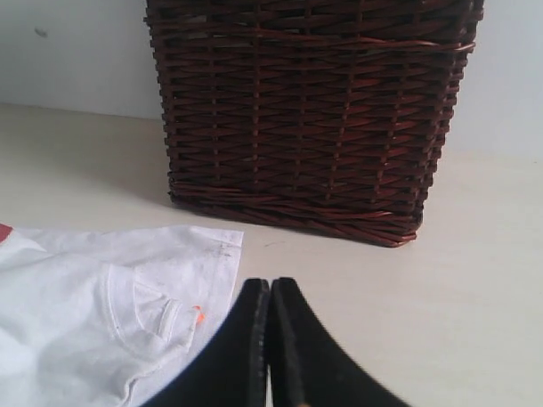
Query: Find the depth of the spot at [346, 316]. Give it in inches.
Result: 14.8 inches.
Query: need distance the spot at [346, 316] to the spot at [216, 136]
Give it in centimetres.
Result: 21.3 centimetres.
